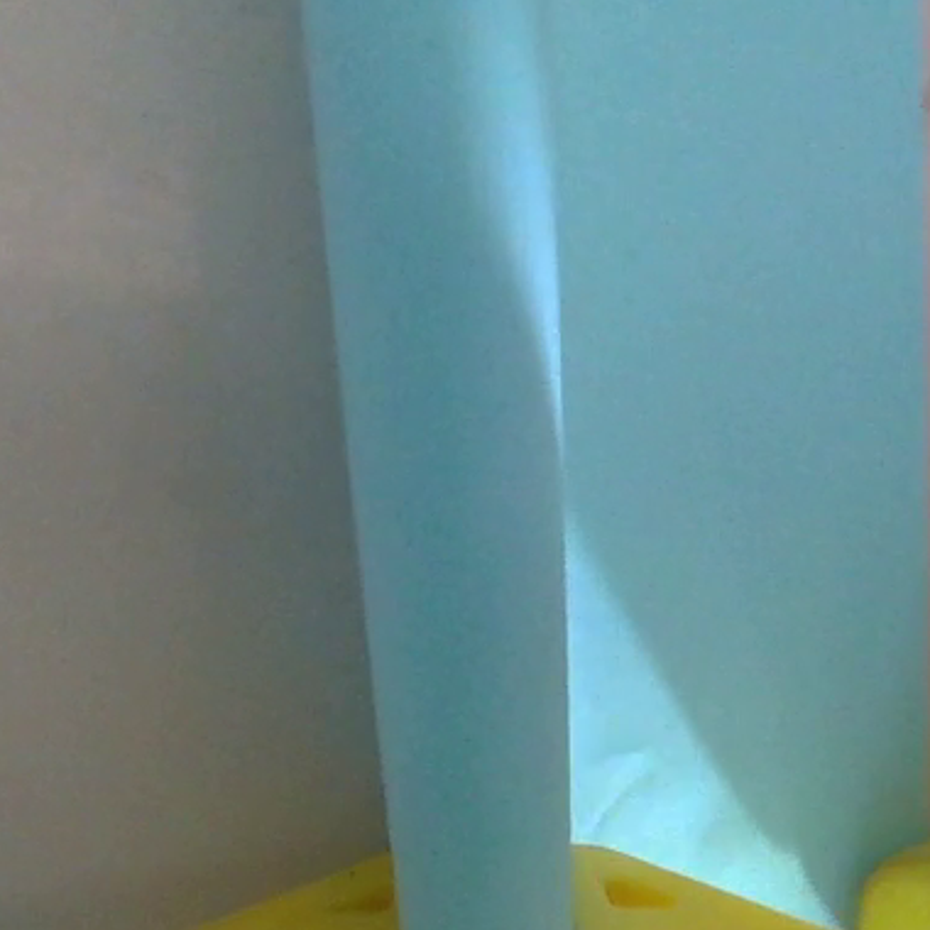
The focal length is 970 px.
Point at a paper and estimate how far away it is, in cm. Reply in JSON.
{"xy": [424, 72], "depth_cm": 4.6}
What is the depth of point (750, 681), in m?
0.11
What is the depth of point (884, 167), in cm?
10.7
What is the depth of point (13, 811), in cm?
7.9
